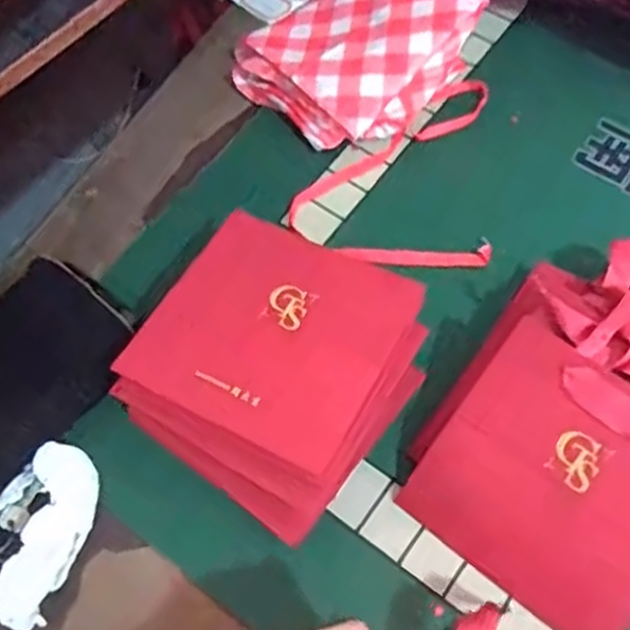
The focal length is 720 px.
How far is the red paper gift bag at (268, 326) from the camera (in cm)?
43.7
